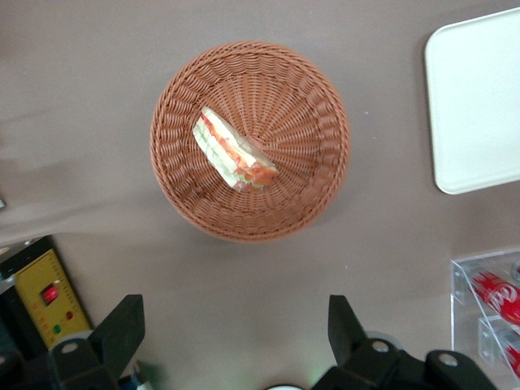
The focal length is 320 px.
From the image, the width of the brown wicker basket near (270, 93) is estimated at 289 millimeters.
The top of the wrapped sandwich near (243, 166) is 121 millimeters above the table.
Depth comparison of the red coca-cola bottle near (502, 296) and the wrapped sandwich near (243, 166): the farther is the red coca-cola bottle.
